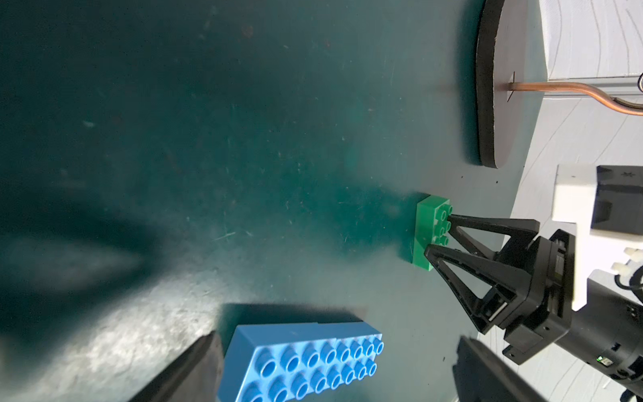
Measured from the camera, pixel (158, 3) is 9.0 cm away.
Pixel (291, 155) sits 13.7 cm from the camera.
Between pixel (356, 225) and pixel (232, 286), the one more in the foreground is pixel (232, 286).
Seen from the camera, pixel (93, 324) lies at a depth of 9.6 cm.
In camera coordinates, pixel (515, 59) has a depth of 30.7 cm.
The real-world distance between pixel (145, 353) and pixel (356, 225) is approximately 12.7 cm.
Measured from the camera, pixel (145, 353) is 10.9 cm away.
